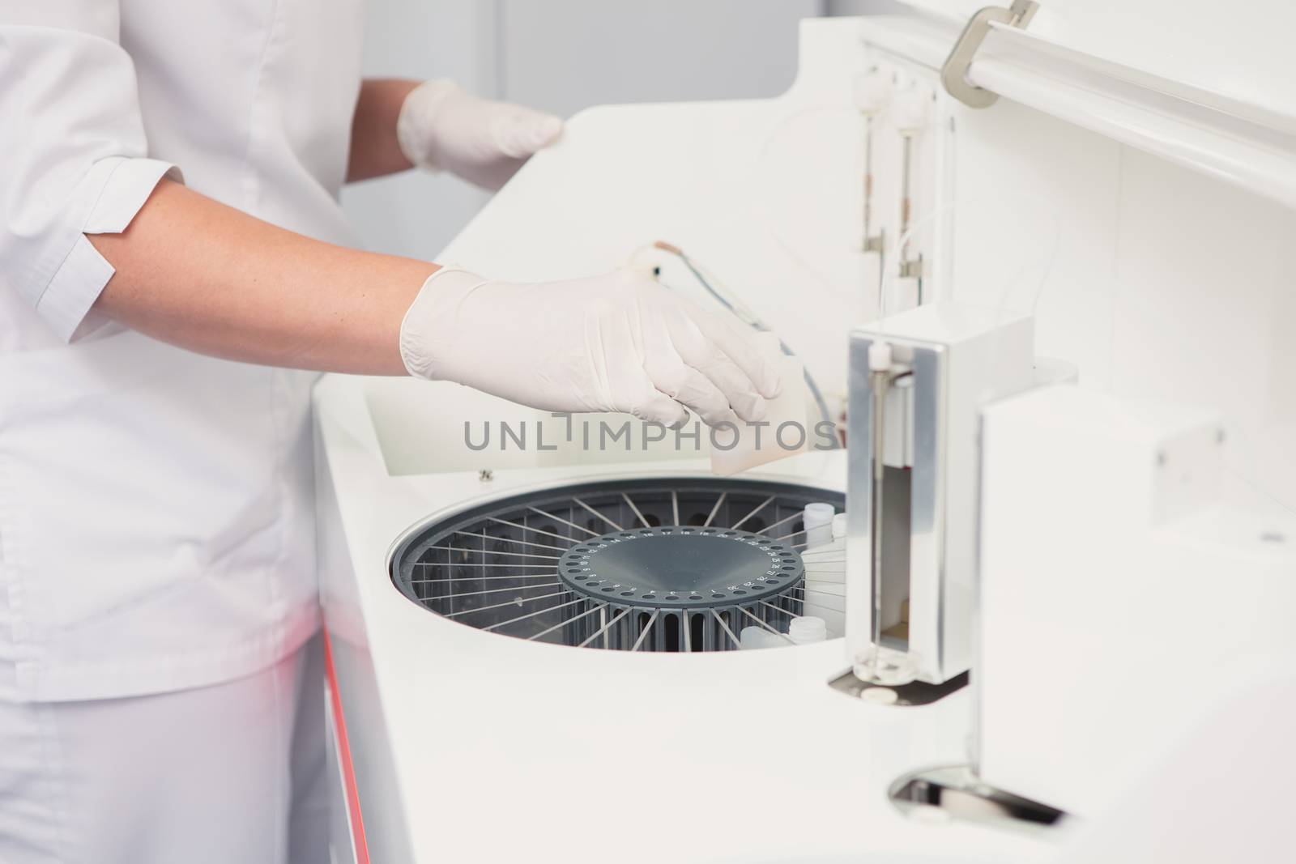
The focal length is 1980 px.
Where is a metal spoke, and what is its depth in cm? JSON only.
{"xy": [483, 578], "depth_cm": 110.7}
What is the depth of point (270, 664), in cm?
134.4
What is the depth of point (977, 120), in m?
1.166
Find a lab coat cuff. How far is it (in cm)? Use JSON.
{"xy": [100, 219], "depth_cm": 110.1}
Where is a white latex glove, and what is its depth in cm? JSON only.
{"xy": [587, 346], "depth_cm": 108.3}
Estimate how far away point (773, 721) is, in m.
0.900
